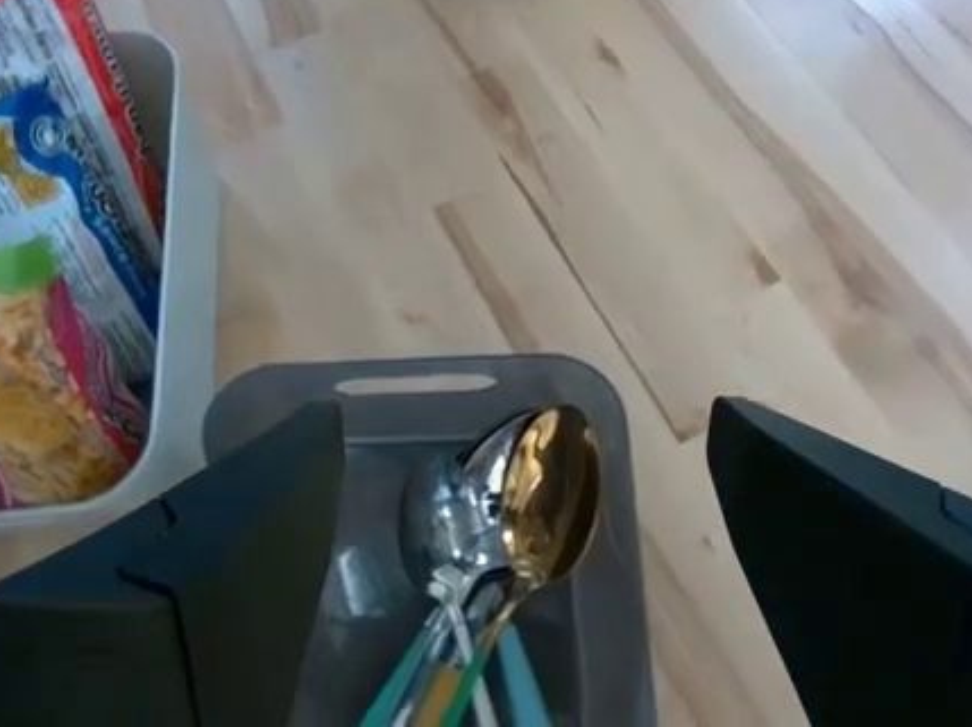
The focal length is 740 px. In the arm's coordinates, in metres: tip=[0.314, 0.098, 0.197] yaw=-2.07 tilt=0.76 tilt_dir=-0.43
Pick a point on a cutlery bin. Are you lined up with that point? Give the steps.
Cutlery bin: at (429, 402)
Spot straight below the gripper: (530, 548)
Gap right in the image ≈ -0.036 m
Gap up in the image ≈ 0.050 m
Image right, in the arm's axes = (cos(yaw), sin(yaw)) = (cos(-2.07), sin(-2.07)) = (-0.479, -0.878)
Image up, in the arm's axes = (-sin(yaw), cos(yaw)) = (0.878, -0.479)
Move = gap right × image right + gap up × image up = -0.036 × (-0.479, -0.878) + 0.050 × (0.878, -0.479) = (0.061, 0.008) m
New position = tip + move = (0.314, 0.098) + (0.061, 0.008) = (0.375, 0.106) m
Length of the move = √(0.061² + 0.008²) = 0.062 m
Lined up (within 0.02 m)? 0.062 ≥ 0.02, so no
